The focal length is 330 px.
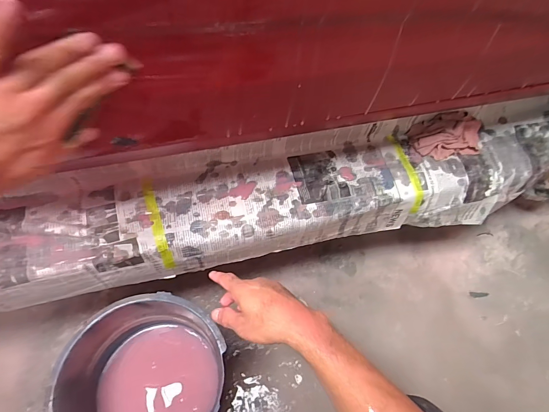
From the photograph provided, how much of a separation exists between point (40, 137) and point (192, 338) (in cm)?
47.6

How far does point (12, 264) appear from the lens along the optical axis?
512 mm

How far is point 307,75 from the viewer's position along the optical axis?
0.407 meters

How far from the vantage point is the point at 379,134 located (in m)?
0.672

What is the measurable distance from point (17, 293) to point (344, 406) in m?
0.533

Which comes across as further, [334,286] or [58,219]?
[334,286]

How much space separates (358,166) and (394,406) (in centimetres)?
42.8

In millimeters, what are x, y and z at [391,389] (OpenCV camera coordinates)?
(120, 188, 335)

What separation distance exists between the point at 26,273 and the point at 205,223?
0.282 meters

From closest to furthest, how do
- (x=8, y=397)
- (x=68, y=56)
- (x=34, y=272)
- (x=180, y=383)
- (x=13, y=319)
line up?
(x=68, y=56), (x=34, y=272), (x=180, y=383), (x=8, y=397), (x=13, y=319)

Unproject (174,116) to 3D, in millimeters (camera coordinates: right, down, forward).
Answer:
(-123, -111, 402)

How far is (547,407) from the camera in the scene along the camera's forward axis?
2.252ft

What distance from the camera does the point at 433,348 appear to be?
747 millimetres

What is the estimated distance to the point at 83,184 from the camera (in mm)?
568

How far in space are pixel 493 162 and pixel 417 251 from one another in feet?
1.045

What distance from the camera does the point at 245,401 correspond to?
27.00 inches

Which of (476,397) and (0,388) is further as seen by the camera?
(476,397)

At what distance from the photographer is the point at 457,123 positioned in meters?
0.645

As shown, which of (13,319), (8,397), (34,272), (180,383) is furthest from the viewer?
(13,319)

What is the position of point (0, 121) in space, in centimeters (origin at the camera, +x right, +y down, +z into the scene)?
(-22.9, -7.1, 27.3)

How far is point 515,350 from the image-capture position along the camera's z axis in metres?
0.727

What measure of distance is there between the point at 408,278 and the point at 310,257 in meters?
0.255

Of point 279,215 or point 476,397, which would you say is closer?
point 279,215
